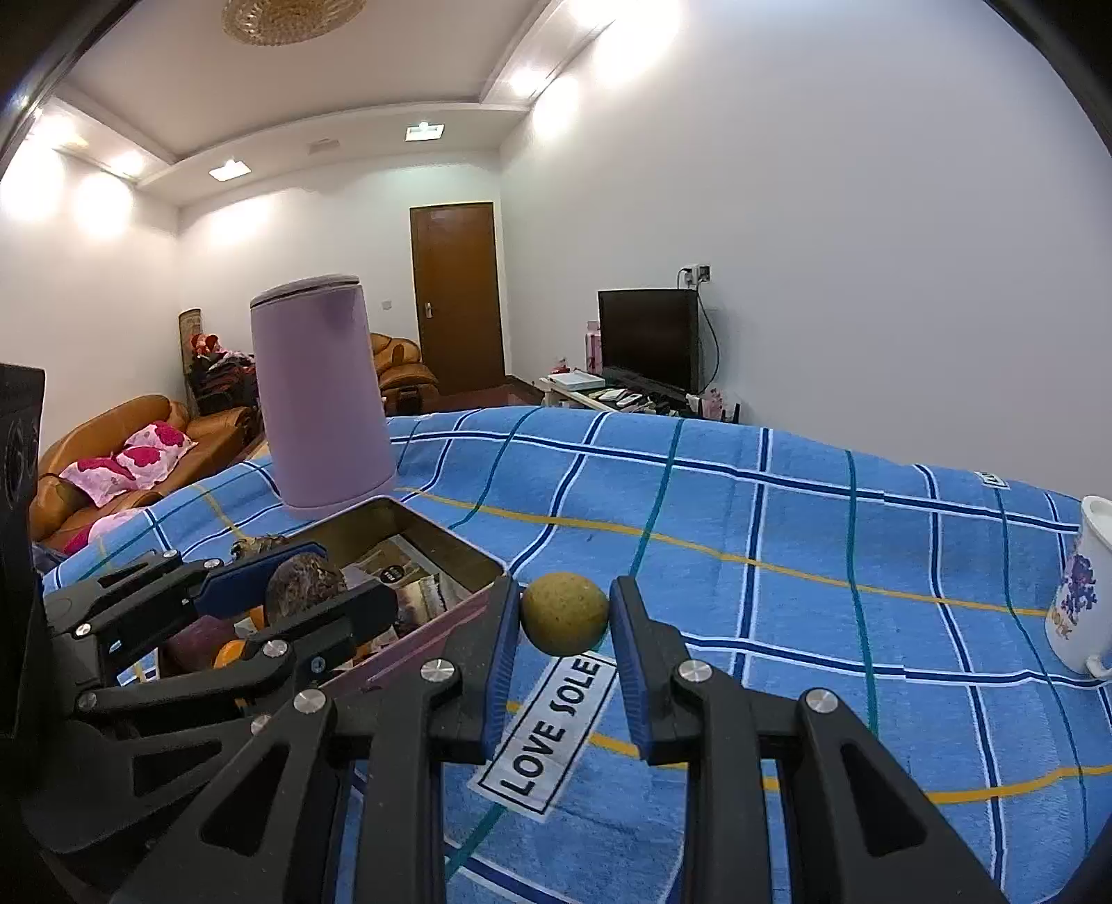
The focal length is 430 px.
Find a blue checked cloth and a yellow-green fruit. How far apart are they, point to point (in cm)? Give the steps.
Blue checked cloth: pixel (800, 563), depth ≈ 26.2 cm
Yellow-green fruit: pixel (565, 610), depth ≈ 11.1 cm
Offset in the image plane ≈ 16.8 cm
Depth offset = 26.2 − 11.1 = 15.1 cm
Straight-line distance = √(offset in the image plane² + depth offset²) = √(16.8² + 15.1²) = 22.6 cm
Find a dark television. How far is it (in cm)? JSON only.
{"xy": [650, 327], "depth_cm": 184.7}
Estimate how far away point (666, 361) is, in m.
1.803
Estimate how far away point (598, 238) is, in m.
2.298
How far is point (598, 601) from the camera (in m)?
0.115
